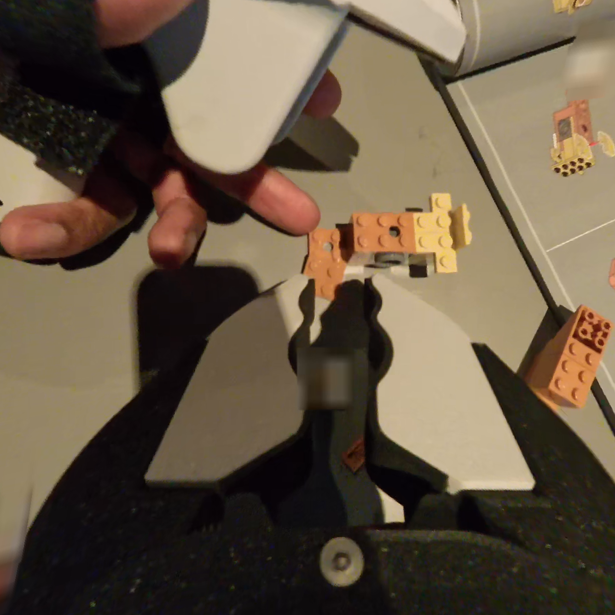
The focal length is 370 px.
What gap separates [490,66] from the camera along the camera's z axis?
0.173 meters

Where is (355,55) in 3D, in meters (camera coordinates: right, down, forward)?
(0.024, -0.120, 0.175)

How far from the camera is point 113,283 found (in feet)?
0.515

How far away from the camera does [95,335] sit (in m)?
0.154

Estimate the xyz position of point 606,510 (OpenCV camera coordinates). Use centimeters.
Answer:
(4.8, 3.3, 5.6)

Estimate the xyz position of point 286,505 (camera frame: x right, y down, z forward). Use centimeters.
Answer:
(-0.7, 7.7, 14.7)

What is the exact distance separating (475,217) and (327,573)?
160mm

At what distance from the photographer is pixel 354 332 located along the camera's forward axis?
15.7 cm

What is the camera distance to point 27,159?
0.370 ft

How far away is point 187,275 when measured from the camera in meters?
0.158

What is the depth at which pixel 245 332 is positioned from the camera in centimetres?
9.9

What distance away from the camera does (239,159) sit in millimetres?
95

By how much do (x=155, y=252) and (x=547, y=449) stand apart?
121mm

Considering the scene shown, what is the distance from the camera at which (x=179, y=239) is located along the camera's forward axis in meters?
0.129
